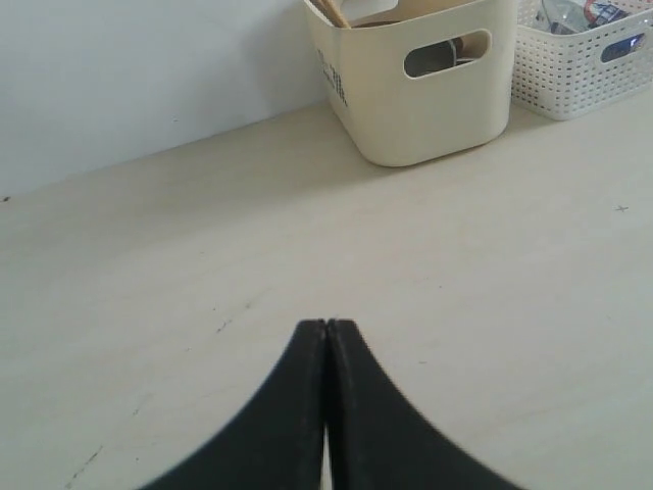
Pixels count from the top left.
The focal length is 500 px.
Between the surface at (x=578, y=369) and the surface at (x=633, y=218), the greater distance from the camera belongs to the surface at (x=633, y=218).
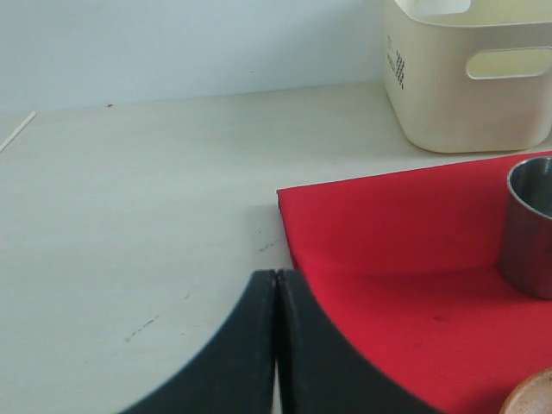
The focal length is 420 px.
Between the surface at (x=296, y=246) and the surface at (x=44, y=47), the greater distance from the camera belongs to the surface at (x=44, y=47).
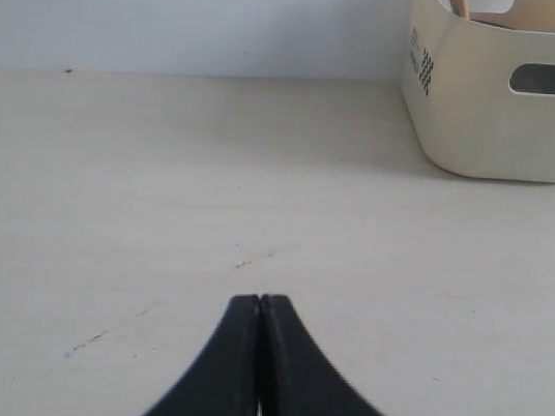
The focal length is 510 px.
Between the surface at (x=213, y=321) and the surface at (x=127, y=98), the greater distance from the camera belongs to the surface at (x=127, y=98).
